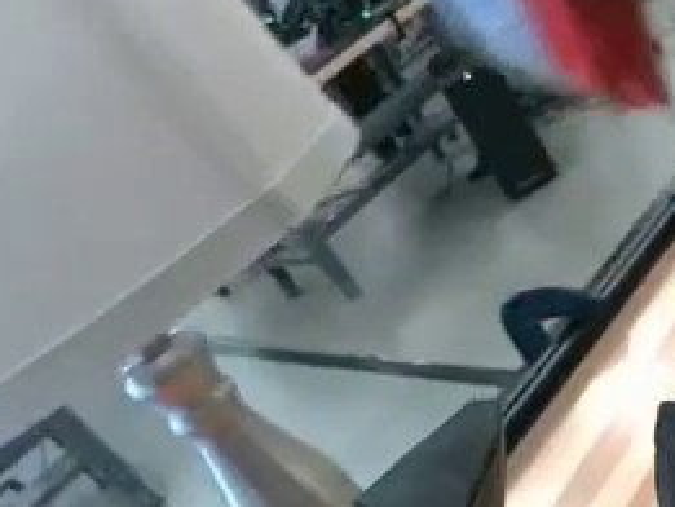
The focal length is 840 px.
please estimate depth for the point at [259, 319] 4.502 meters
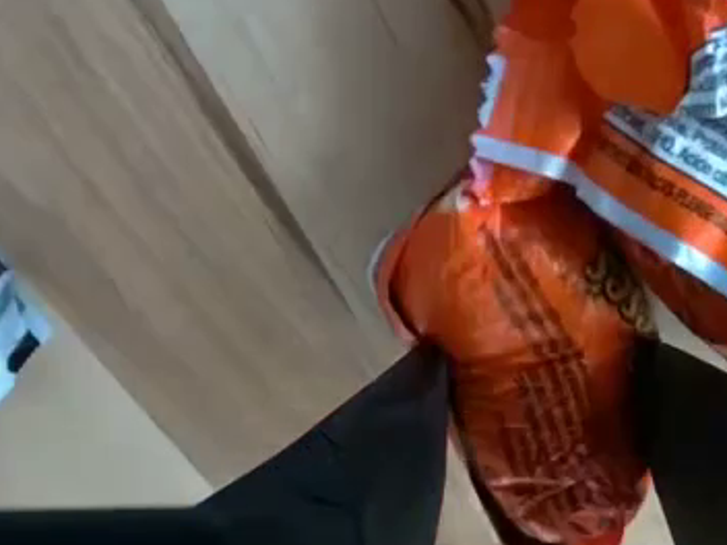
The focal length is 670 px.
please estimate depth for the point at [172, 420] 0.126 meters
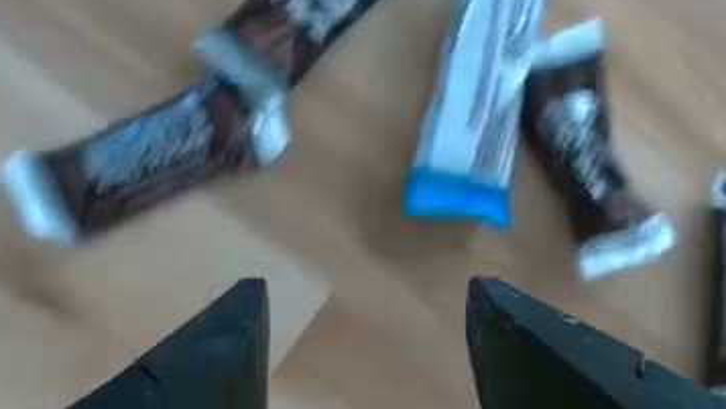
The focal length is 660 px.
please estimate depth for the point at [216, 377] 0.070 meters
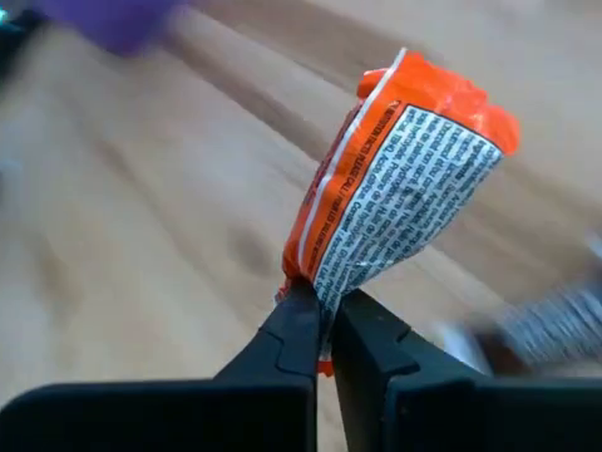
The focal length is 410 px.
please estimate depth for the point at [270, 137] 0.265 meters
